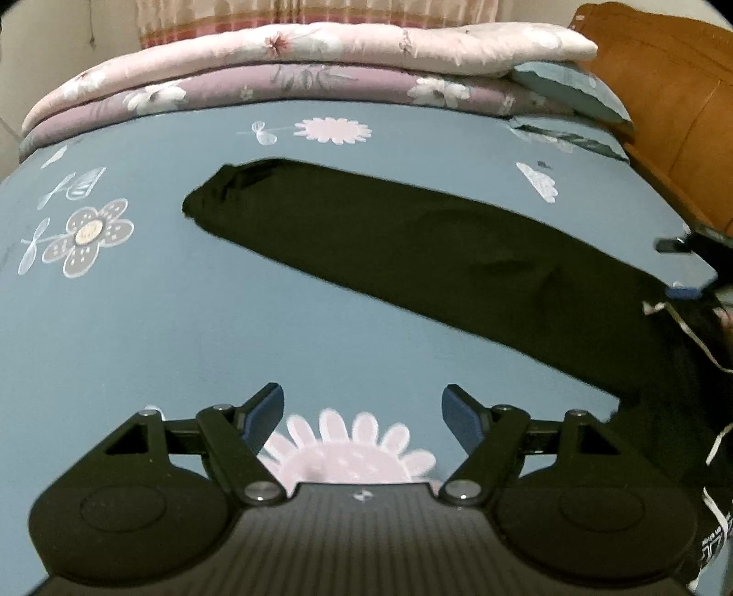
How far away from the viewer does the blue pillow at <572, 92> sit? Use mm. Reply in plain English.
From the lens, the blue pillow at <572, 92> is about 667 mm away.
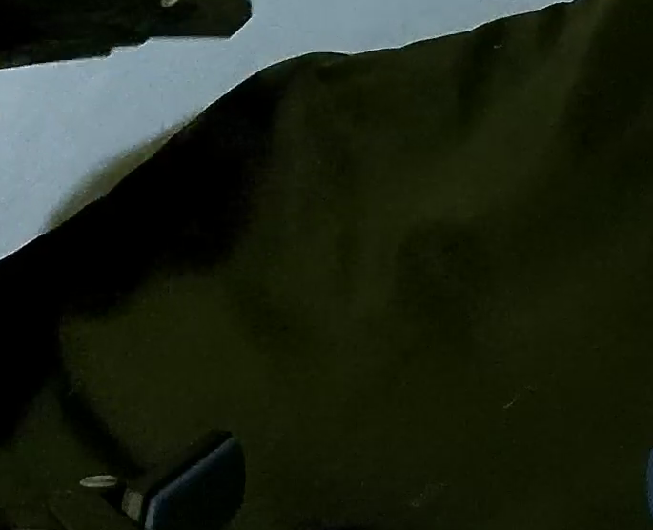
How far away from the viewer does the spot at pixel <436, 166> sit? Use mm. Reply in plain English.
From the lens, the spot at pixel <436, 166> is about 250 mm away.
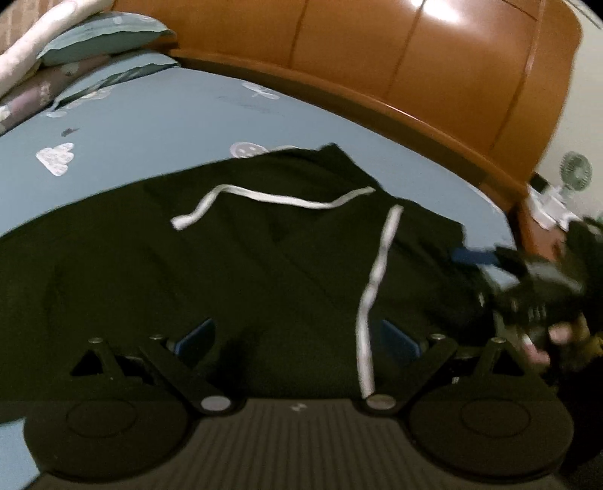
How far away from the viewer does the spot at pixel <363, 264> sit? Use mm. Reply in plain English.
From the lens, the spot at pixel <363, 264> is about 287 mm away.
